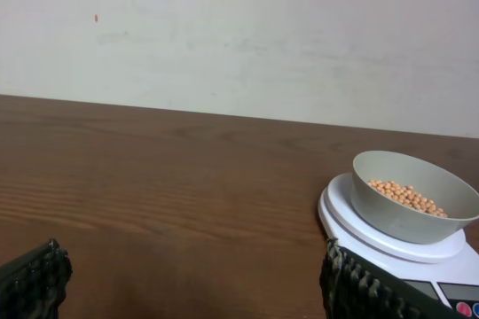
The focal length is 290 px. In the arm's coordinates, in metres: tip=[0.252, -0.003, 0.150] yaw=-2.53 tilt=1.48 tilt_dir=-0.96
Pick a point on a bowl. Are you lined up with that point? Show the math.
Bowl: at (413, 226)
Where the gripper would land if lowered straight down: below the image
Gap right in the image ≈ 0.205 m
Gap up in the image ≈ 0.129 m
Image right, in the arm's axes = (cos(yaw), sin(yaw)) = (cos(-2.53), sin(-2.53)) = (-0.819, -0.574)
Image up, in the arm's axes = (-sin(yaw), cos(yaw)) = (0.574, -0.819)
Move = gap right · image right + gap up · image up = 0.205 · (-0.819, -0.574) + 0.129 · (0.574, -0.819) = (-0.094, -0.223) m
Goal = tip + move = (0.252, -0.003) + (-0.094, -0.223) = (0.158, -0.226) m
Distance to move = √((-0.094)² + (-0.223)²) = 0.242 m
Lined up (within 0.02 m)? 0.242 ≥ 0.02, so no
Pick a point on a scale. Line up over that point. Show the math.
Scale: at (437, 266)
Where the gripper would land if lowered straight down: below the image
Gap right in the image ≈ 0.249 m
Gap up in the image ≈ 0.123 m
Image right, in the arm's axes = (cos(yaw), sin(yaw)) = (cos(-2.53), sin(-2.53)) = (-0.819, -0.574)
Image up, in the arm's axes = (-sin(yaw), cos(yaw)) = (0.574, -0.819)
Move = gap right · image right + gap up · image up = 0.249 · (-0.819, -0.574) + 0.123 · (0.574, -0.819) = (-0.133, -0.244) m
Goal = tip + move = (0.252, -0.003) + (-0.133, -0.244) = (0.119, -0.247) m
Distance to move = √((-0.133)² + (-0.244)²) = 0.278 m
Lined up before moving (within 0.02 m)? 0.278 ≥ 0.02, so no
